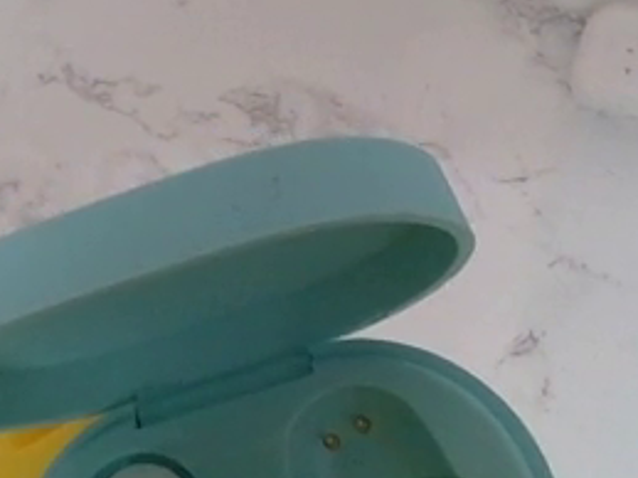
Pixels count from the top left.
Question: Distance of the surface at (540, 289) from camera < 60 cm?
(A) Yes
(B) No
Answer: (A)

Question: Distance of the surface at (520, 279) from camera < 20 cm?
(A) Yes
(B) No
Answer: (B)

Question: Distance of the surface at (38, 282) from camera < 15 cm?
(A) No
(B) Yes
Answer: (B)

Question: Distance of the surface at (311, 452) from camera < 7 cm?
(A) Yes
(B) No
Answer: (B)

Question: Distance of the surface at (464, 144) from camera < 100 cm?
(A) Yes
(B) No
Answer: (A)

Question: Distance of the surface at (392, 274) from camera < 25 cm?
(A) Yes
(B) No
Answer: (A)

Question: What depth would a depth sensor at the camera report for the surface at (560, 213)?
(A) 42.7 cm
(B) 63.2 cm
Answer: (A)

